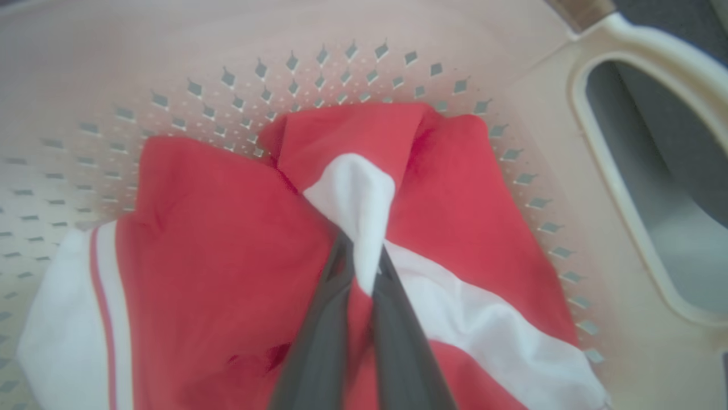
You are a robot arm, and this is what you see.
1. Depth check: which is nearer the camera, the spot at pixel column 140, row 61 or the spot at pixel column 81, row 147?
the spot at pixel column 140, row 61
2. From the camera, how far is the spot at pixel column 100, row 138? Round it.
~5 inches
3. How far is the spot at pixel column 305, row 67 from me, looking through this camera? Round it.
~5 inches
